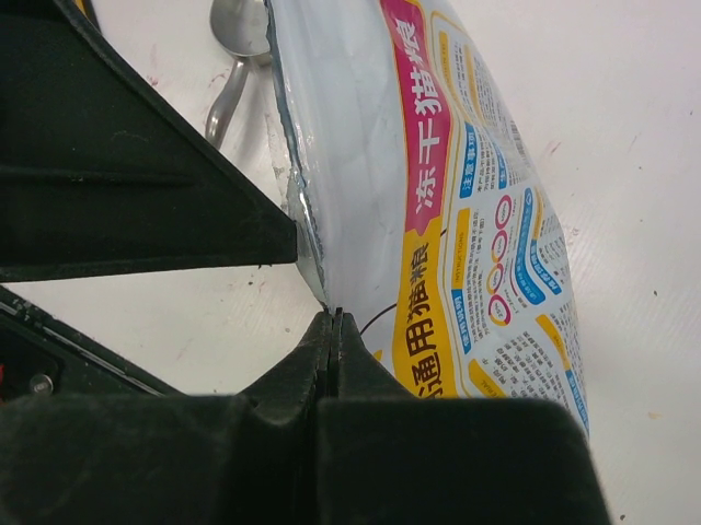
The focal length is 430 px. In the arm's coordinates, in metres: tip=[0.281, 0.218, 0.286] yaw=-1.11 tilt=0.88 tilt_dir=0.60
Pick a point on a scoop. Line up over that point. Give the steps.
Scoop: pixel (237, 21)
Where the gripper would land: (394, 283)
Offset right in the picture ≈ -0.155 m
Offset up in the picture ≈ 0.266 m
Picture right, in the arm's axes = (cos(yaw), sin(yaw)) = (cos(-1.11), sin(-1.11)) = (0.445, -0.896)
Picture up, in the arm's axes = (-sin(yaw), cos(yaw)) = (0.896, 0.445)
Move = offset right × picture right + offset up × picture up = -0.155 × (0.445, -0.896) + 0.266 × (0.896, 0.445) = (0.169, 0.257) m
Target = tip + move = (0.281, 0.218) + (0.169, 0.257) = (0.450, 0.475) m
Distance to move = √(0.169² + 0.257²) = 0.308 m
Lined up already (within 0.02 m)? 0.308 ≥ 0.02, so no
